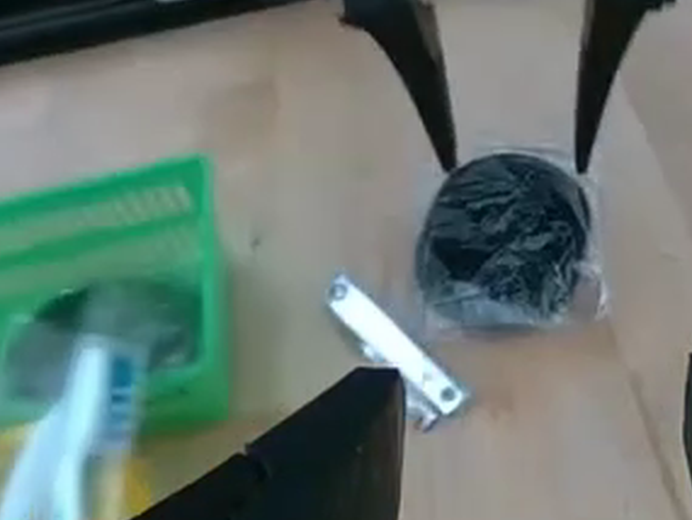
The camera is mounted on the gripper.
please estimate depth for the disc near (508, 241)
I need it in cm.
34.5cm from the camera.
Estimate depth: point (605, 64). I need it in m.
0.277m or so.
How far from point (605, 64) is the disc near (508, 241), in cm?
Around 9.6cm, point to point.
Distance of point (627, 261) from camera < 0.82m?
yes
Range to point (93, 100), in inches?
19.4in, roughly.
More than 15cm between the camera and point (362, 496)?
no
